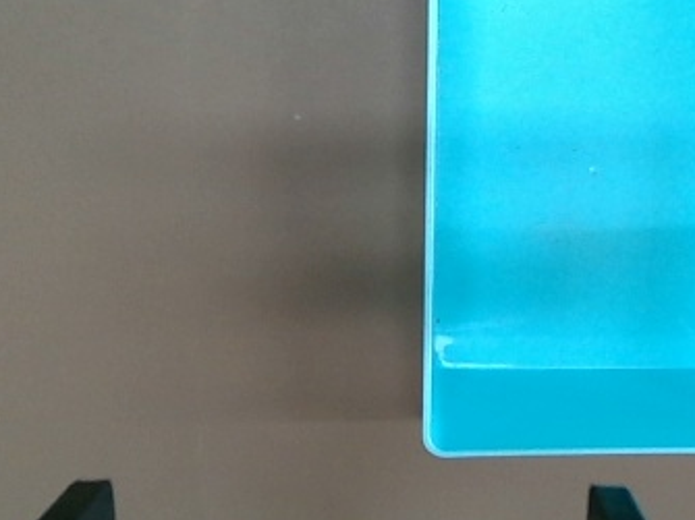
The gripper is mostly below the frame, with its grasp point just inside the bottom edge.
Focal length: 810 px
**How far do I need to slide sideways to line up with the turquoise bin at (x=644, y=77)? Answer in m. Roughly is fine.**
right 0.17 m

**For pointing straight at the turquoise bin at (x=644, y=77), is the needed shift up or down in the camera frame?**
up

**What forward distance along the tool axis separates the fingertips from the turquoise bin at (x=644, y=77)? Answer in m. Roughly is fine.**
around 0.39 m

